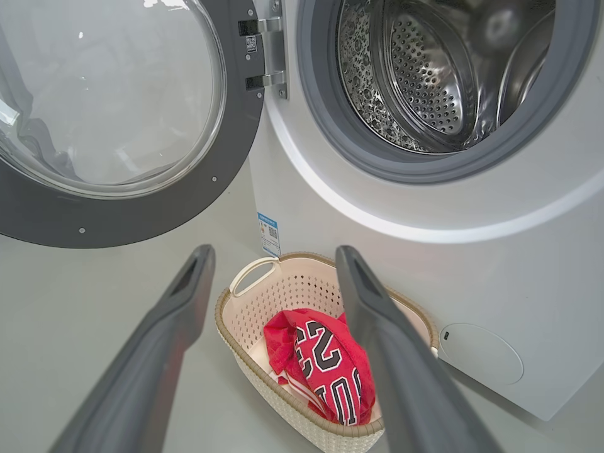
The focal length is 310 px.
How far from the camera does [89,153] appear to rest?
0.951 feet

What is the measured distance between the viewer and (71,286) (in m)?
0.687

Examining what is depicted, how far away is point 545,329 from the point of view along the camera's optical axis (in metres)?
0.366

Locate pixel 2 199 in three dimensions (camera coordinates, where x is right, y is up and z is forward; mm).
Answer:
(-334, 31, 299)

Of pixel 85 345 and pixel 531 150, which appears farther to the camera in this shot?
pixel 85 345

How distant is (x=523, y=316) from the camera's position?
14.77 inches

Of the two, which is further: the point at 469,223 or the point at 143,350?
the point at 469,223

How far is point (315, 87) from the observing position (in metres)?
0.444

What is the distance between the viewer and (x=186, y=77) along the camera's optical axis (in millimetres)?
312

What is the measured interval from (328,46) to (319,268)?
0.343 m

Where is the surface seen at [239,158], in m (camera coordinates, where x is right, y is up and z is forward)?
(-0.098, 0.106, 0.474)

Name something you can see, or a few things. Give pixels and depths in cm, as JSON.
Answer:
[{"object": "drum", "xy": [426, 75], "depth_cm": 66.8}, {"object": "open washing machine door", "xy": [49, 213], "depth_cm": 33.7}]

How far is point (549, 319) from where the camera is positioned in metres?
0.357

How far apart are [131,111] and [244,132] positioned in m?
0.184

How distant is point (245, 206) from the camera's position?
37.41 inches

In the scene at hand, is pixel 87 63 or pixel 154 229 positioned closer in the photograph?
pixel 87 63

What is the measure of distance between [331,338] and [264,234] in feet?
1.074

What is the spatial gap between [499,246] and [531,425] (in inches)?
11.21
